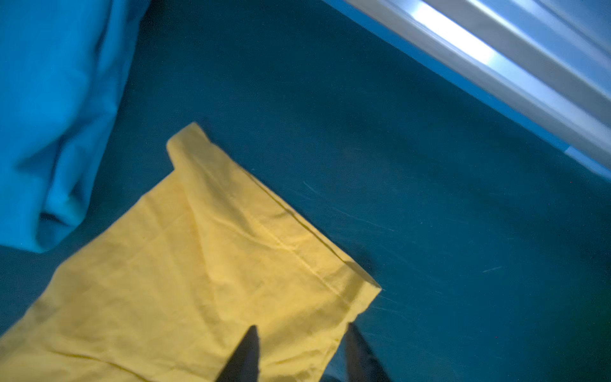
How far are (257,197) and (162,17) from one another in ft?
0.47

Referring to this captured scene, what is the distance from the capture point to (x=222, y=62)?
16.5 centimetres

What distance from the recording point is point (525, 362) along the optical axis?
0.20 m

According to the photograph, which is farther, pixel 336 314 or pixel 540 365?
pixel 540 365

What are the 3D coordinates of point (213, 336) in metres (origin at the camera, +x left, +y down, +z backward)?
(0.067, 0.098, -0.160)

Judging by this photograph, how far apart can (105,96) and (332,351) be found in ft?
0.78

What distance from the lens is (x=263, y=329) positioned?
0.543ft

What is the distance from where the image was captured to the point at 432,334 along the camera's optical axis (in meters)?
0.19

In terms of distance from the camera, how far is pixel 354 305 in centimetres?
17.7

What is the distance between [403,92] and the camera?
189 millimetres

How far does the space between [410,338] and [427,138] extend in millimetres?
165

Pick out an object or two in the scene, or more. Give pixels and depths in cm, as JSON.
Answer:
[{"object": "folded teal t-shirt", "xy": [49, 115], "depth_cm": 11.9}, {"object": "aluminium rail", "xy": [495, 65], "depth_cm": 18.7}]

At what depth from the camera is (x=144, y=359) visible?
0.15 meters

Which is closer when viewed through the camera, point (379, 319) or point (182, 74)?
point (182, 74)

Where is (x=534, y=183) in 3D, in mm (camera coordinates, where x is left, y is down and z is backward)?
(-227, -12, -209)

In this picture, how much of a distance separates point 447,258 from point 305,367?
0.15 m

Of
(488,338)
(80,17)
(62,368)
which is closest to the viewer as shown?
(80,17)

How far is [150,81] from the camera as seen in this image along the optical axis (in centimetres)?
15.6
